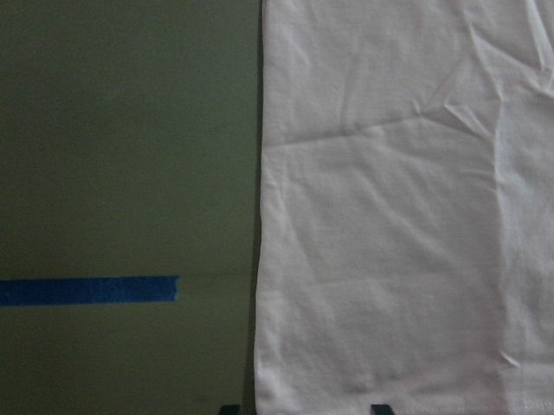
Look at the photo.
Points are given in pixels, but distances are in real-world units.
1. Between point (500, 94) and point (324, 144), how far is it?
Straight line: 8.6 centimeters.
2. Distance, point (506, 367) to point (344, 302)?
That's roughly 8.1 centimeters.
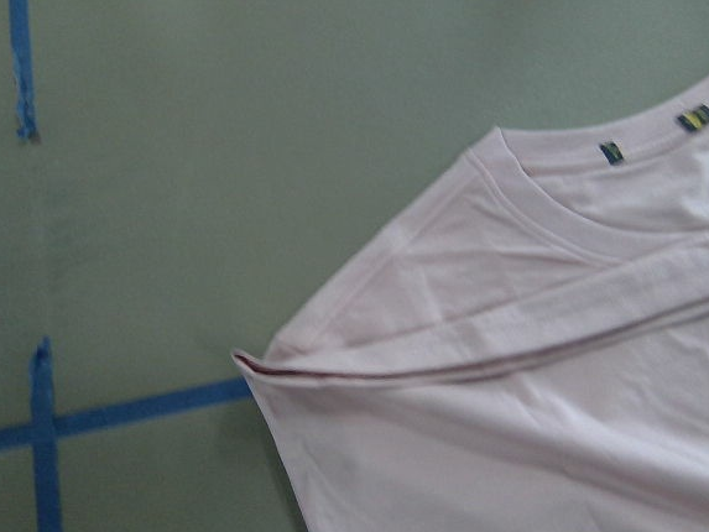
3. Between point (597, 326) and point (115, 103), how far is it?
Straight line: 26.2 centimeters.
4. Distance, point (379, 408) to point (613, 233)?
That's roughly 14.3 centimeters.
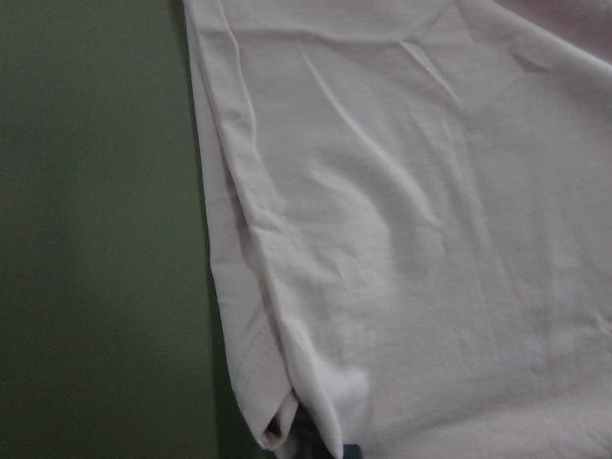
5. Between point (326, 124) and point (324, 237), how far is it?
Straight line: 4.6 centimeters.
6. Distance, point (188, 197) to point (457, 332)?
That's roughly 11.6 centimeters.
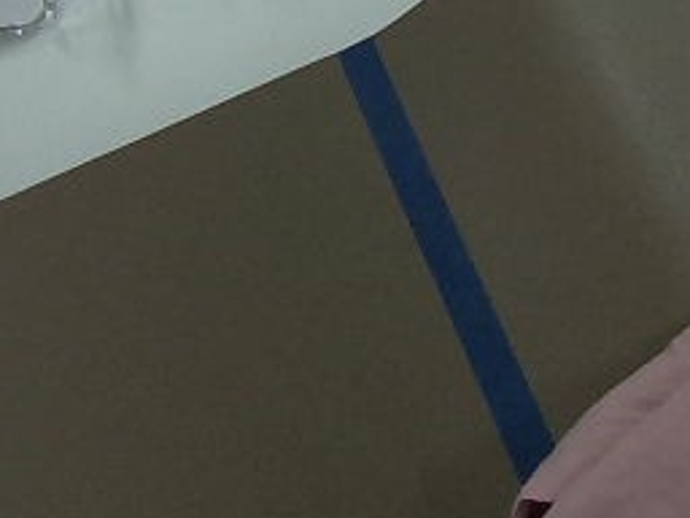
7. Between point (141, 400) and point (252, 441), how far is it?
Straight line: 3.0 centimeters.
8. Distance, point (537, 52) to point (79, 149)?
That's roughly 22.0 centimeters.
